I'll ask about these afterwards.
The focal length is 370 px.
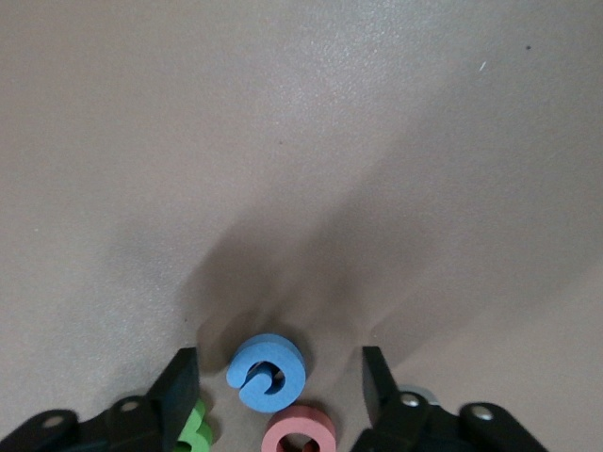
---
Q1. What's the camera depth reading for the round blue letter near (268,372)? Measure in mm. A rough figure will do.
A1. 156mm

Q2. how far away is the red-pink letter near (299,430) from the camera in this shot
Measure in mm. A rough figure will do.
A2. 158mm

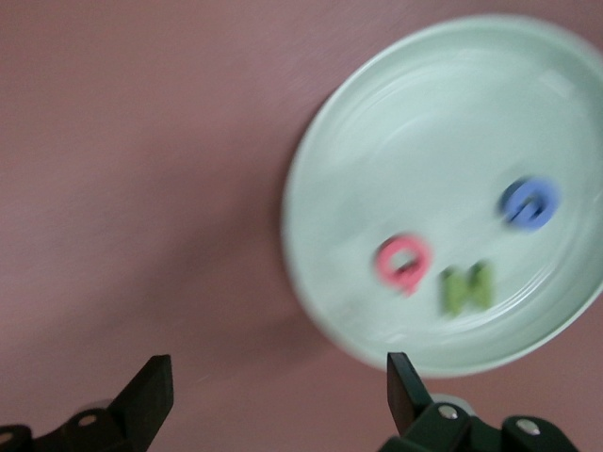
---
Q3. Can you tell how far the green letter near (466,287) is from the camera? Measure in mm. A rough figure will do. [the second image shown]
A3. 232mm

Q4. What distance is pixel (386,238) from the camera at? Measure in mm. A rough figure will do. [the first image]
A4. 149mm

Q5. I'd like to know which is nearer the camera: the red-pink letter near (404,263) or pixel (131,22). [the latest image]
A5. Pixel (131,22)

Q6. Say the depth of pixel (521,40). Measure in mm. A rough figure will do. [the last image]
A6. 180mm

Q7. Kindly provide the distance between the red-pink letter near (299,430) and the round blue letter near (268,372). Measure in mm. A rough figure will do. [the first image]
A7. 30mm

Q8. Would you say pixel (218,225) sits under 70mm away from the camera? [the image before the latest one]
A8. No

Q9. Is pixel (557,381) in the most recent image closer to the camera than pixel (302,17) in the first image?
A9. No

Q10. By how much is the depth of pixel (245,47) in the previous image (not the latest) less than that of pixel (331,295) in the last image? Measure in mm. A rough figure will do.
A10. 76mm

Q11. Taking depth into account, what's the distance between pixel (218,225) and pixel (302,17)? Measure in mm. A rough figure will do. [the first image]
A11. 87mm

